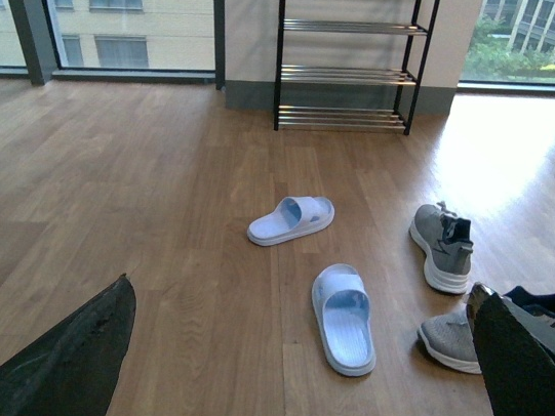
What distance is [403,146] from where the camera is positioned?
1451 millimetres

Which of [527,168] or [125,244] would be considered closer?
[125,244]

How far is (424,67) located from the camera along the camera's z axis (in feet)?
5.05

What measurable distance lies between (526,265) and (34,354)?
1.04 m

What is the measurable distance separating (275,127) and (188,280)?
2.747ft

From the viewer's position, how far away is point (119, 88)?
1.97 metres

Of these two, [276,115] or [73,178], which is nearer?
[73,178]

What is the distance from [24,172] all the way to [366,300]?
41.96 inches

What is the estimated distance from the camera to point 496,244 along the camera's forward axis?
3.215 feet

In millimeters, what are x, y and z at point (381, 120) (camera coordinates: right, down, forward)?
(406, -344, 1621)

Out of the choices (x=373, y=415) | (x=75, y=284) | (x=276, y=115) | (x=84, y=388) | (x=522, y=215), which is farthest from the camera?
(x=276, y=115)

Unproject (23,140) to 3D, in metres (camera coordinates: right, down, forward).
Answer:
(-0.900, -0.238, 1.402)

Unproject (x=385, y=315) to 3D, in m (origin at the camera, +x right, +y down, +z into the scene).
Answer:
(0.202, 0.201, 0.777)

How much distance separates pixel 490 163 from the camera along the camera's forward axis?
1.35 metres

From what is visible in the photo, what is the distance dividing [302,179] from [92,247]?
602 mm

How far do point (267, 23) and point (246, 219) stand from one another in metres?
0.90

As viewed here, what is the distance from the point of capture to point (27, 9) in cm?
177.5

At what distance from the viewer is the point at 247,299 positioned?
2.606 ft

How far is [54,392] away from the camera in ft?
0.22

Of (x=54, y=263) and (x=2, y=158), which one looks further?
(x=2, y=158)

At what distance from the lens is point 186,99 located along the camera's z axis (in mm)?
1824

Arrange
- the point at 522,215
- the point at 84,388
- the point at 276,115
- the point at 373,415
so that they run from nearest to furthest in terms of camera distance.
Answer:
the point at 84,388 → the point at 373,415 → the point at 522,215 → the point at 276,115

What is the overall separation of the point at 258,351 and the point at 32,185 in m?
0.85
